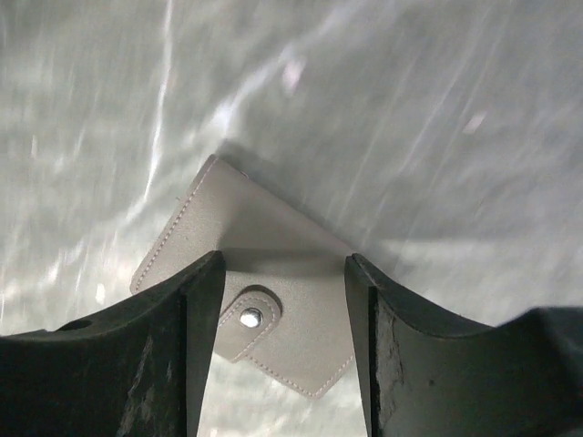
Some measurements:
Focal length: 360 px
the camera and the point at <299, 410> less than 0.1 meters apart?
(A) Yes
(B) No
(B)
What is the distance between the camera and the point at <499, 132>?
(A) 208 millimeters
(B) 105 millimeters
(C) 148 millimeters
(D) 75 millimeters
(C)
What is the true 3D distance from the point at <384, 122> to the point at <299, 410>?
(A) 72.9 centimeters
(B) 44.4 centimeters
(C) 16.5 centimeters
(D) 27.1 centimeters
(C)
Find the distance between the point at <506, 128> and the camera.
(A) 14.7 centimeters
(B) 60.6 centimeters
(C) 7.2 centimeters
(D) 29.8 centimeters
(A)
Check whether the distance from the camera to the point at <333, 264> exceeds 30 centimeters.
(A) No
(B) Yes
(A)
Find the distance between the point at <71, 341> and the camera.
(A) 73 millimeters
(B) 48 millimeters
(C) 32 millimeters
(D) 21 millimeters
(B)
